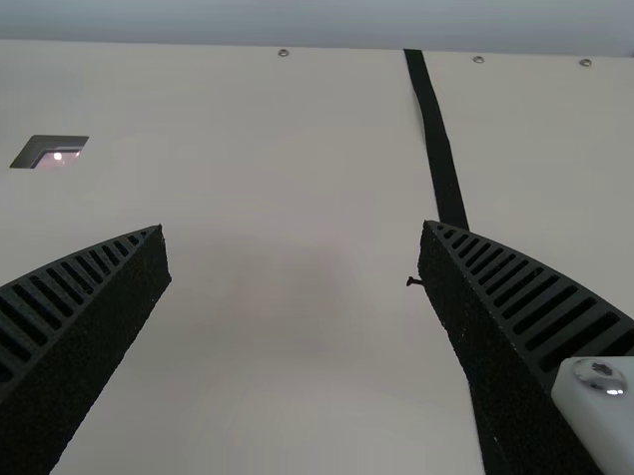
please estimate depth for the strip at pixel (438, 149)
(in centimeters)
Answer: 41.2cm
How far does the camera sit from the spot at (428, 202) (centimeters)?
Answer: 36.8cm
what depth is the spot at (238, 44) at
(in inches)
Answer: 23.0in
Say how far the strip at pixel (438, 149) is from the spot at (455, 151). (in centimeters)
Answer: 1.8cm
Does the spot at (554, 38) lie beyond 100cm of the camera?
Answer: No
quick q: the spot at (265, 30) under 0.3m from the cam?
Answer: No
